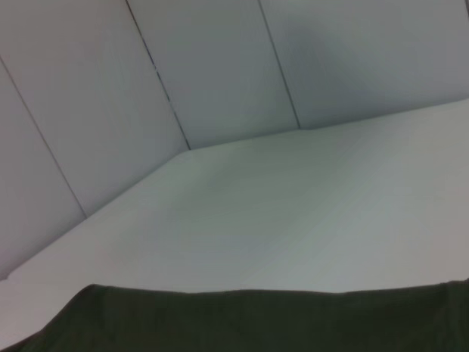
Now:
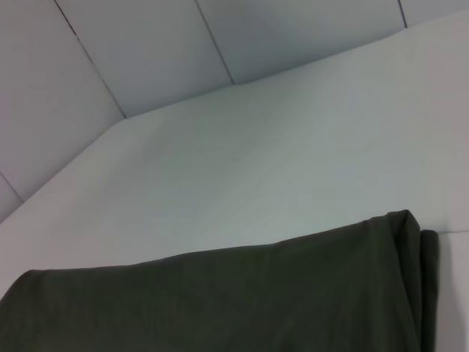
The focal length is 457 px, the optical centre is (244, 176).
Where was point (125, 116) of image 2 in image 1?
[189, 147]
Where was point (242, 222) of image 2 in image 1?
[307, 267]
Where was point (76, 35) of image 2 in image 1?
[157, 68]
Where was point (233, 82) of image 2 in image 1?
[299, 127]
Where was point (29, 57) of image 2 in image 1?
[113, 83]
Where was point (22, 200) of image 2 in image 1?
[85, 215]
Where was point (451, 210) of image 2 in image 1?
out of view
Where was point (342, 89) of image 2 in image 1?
[414, 146]
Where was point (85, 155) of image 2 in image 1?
[149, 180]
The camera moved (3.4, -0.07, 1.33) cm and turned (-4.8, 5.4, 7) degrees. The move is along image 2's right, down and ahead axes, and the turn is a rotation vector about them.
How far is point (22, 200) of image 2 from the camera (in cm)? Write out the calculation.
In image 1: (85, 215)
Lens distortion: small
Without the rotation = (85, 215) rotated by (4.8, -5.4, -7) degrees = (40, 200)
Shift in x = 40 − 22 = 18 px
Pixels from centre = 40 − 244 = -204 px
Depth = (focal length × move right − pixels from centre × move ahead) ÷ shift = (457 × 3.4 − (-204) × 1.33) ÷ 18 = (1553.8 − (-271.32)) ÷ 18 = 1825.12 ÷ 18 = 101.4 cm
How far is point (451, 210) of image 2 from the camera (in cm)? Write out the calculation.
In image 1: out of view, so can't triangulate
Depth ≈ 40.2 cm
